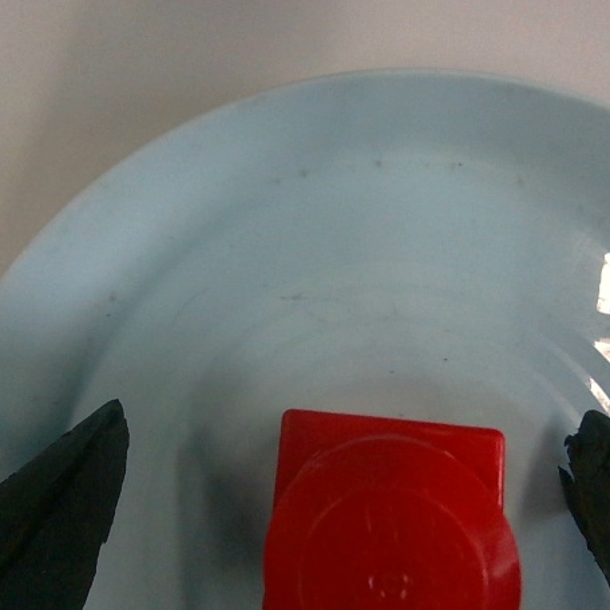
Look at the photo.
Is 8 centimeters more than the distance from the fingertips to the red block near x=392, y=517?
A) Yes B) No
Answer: A
